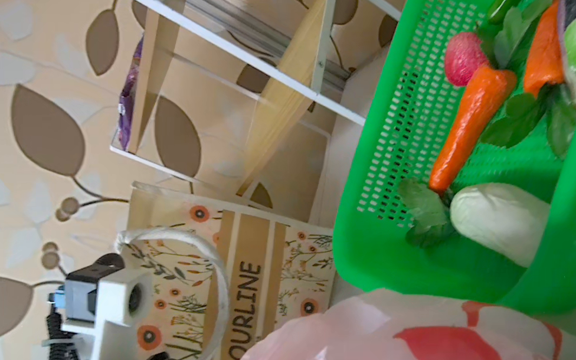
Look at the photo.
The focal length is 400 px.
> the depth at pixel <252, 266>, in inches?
About 22.0 in from the camera.
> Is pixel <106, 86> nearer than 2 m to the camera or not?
yes
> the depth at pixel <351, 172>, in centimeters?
42.9 cm.
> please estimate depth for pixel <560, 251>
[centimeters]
Around 18.2 cm.
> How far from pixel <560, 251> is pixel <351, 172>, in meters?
Looks like 0.258 m.
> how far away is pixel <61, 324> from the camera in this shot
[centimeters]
I'd say 28.5 cm.
